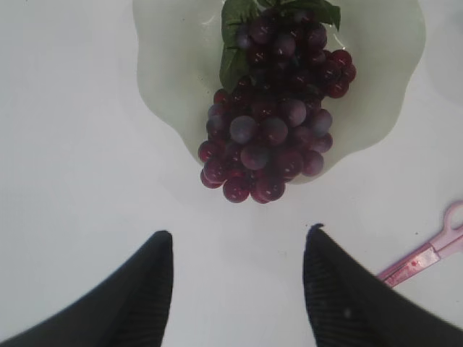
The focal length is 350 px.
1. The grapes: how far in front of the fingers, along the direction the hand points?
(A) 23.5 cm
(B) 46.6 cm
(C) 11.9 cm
C
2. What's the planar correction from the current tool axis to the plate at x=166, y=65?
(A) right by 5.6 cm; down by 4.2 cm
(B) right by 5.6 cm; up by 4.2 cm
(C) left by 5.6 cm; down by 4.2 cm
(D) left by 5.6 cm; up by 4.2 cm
D
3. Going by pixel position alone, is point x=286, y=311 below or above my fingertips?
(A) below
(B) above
A
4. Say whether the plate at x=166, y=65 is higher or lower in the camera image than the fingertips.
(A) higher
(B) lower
A
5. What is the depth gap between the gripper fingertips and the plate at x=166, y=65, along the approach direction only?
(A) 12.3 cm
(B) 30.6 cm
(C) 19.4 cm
C
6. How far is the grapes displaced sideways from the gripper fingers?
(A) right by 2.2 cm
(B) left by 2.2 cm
A
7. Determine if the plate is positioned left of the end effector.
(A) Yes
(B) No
A
